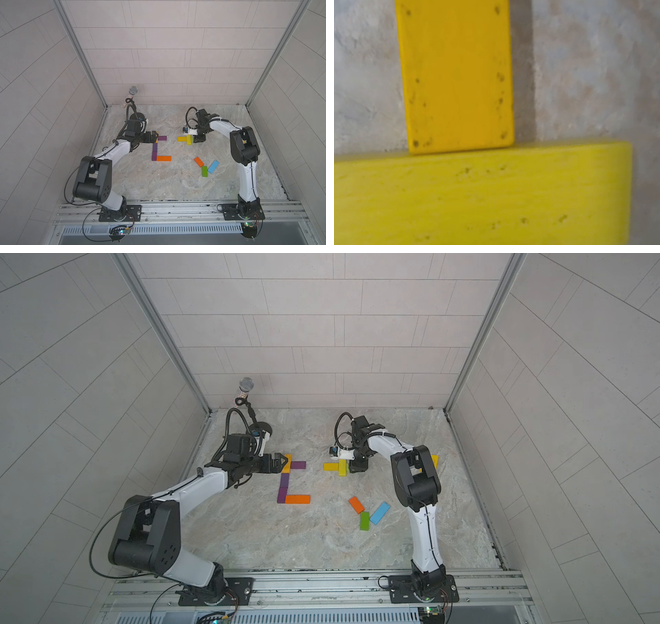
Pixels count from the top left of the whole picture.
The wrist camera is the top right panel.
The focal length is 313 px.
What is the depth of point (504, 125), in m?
0.089
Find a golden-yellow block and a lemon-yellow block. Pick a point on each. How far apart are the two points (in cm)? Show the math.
Golden-yellow block: at (452, 16), depth ≈ 8.4 cm
Lemon-yellow block: at (469, 205), depth ≈ 9.1 cm
Offset in the image plane ≈ 4.8 cm
Depth offset = 9.1 - 8.4 = 0.7 cm
Total distance = √(offset in the image plane² + depth offset²) = √(4.8² + 0.7²) = 4.9 cm
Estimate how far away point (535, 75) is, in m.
0.102
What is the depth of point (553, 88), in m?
0.103
